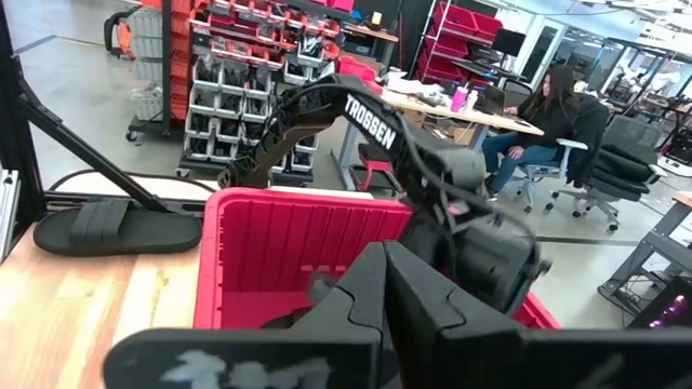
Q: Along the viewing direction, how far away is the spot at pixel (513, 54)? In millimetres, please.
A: 4342 mm.
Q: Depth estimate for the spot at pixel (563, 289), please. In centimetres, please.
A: 237.4 cm.
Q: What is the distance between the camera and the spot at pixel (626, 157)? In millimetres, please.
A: 3299 mm.
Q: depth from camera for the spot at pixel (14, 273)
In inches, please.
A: 21.0 in.
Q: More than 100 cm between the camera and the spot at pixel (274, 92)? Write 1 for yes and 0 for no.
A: 1
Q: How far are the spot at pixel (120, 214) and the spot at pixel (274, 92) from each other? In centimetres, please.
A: 178.1 cm.
